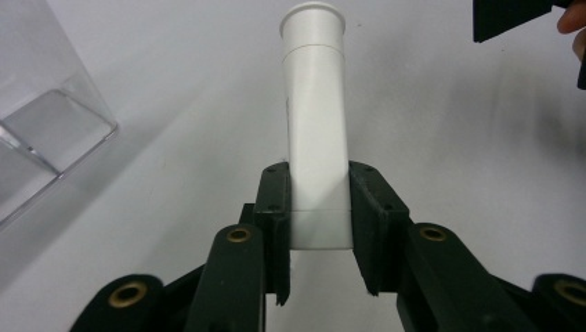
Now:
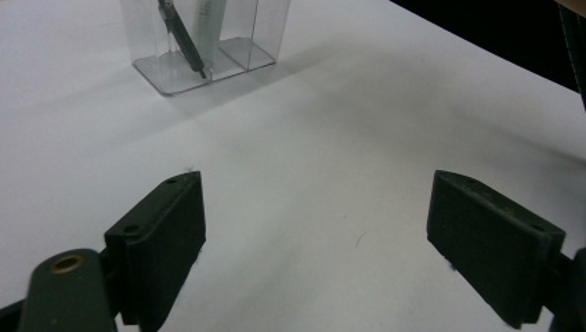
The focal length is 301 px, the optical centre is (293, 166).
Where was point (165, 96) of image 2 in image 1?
out of view
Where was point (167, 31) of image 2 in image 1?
out of view
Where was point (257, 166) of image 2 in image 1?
out of view
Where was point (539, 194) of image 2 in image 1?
[559, 245]
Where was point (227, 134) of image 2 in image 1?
out of view
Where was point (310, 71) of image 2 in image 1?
[179, 123]
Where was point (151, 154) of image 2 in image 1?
out of view
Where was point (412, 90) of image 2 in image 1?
[350, 98]
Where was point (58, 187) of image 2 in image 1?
out of view
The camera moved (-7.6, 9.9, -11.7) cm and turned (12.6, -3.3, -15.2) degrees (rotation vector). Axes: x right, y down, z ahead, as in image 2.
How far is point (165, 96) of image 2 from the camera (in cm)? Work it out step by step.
In image 1: out of view, so can't triangulate
Depth ≈ 23.9 cm
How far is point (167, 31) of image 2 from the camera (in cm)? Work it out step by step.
In image 1: out of view, so can't triangulate
Depth ≈ 20.2 cm
